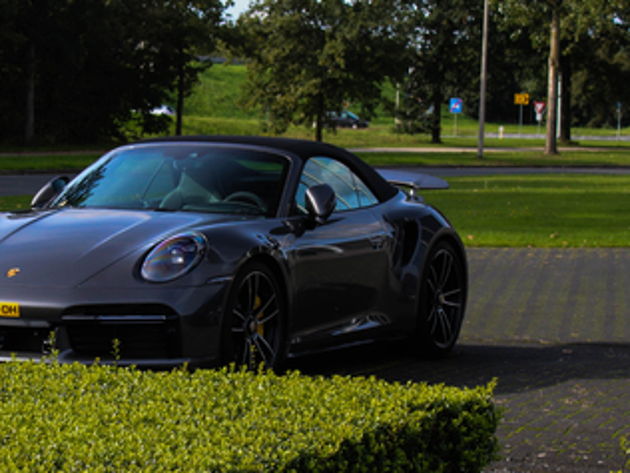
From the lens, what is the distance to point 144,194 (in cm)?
739

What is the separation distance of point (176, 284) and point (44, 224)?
3.57 feet

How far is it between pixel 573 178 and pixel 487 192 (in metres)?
8.28

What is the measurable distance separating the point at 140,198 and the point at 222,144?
75 centimetres

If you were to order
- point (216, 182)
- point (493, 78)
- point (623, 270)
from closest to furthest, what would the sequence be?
point (216, 182)
point (623, 270)
point (493, 78)

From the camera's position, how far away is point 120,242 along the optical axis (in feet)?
21.2

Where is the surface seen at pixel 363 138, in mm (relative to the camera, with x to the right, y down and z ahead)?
(2885, -5837, 74254)

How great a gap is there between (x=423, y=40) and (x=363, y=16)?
1738cm

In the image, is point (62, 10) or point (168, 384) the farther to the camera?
point (62, 10)

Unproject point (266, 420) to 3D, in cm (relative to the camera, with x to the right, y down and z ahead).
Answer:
(-16, 61, 411)

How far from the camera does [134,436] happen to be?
12.5ft

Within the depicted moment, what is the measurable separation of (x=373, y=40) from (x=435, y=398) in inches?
2157

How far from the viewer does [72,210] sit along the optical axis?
7187 mm

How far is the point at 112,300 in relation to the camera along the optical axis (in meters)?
6.05

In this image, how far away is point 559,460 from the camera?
5.85 metres

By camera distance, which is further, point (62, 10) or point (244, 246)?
point (62, 10)

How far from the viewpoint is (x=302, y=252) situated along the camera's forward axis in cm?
712

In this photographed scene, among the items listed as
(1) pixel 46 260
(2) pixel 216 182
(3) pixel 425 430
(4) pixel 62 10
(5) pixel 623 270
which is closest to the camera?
(3) pixel 425 430

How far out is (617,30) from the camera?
246 ft

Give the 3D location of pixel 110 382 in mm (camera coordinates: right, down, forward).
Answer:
(-789, 563, 4739)

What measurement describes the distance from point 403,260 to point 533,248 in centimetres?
799

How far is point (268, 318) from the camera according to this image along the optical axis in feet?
22.3

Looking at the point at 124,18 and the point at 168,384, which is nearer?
the point at 168,384
